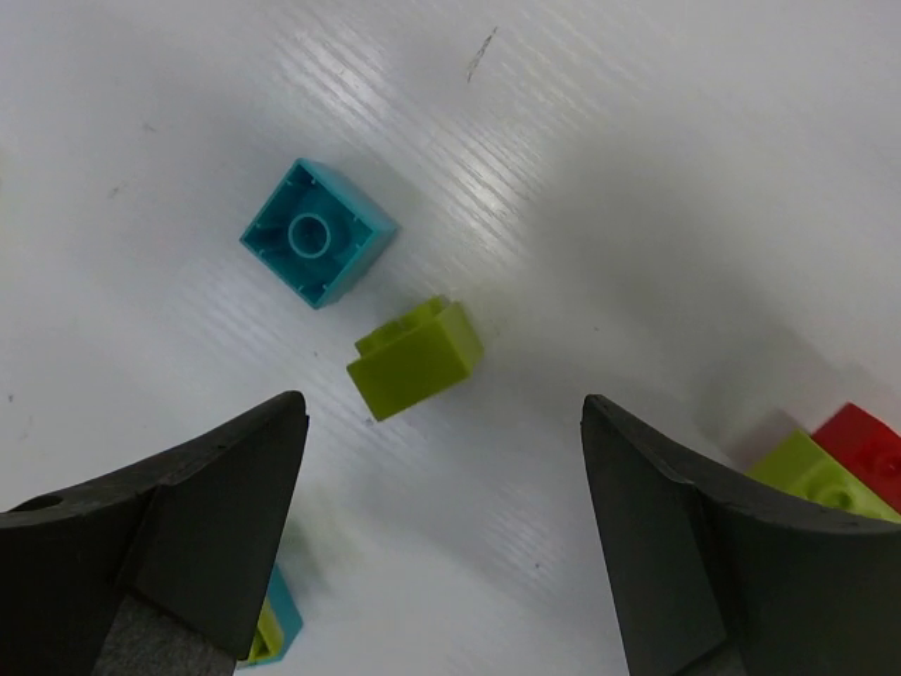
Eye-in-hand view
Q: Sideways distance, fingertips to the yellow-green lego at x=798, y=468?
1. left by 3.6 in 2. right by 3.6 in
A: 2. right by 3.6 in
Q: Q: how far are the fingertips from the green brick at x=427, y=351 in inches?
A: 0.6 in
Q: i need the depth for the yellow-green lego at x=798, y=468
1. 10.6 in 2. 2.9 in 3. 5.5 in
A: 3. 5.5 in
